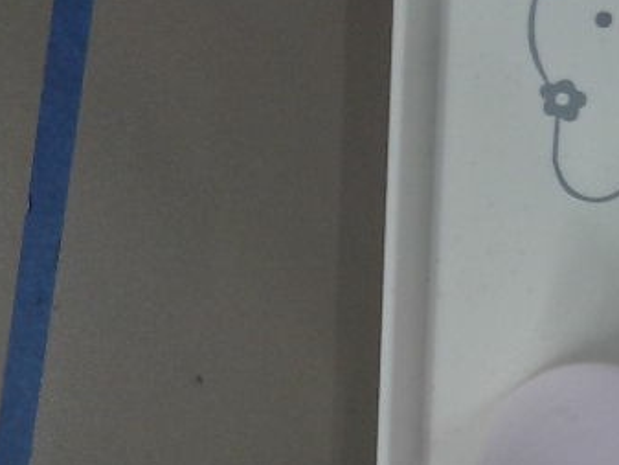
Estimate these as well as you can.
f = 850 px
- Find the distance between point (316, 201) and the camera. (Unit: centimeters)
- around 21.1 centimeters
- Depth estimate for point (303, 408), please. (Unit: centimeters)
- around 22.1 centimeters
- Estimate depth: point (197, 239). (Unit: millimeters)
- around 218 millimeters
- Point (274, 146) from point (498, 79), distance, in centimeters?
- around 5.7 centimeters
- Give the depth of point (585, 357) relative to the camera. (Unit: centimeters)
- around 20.6 centimeters
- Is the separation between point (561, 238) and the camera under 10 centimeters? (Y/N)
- N
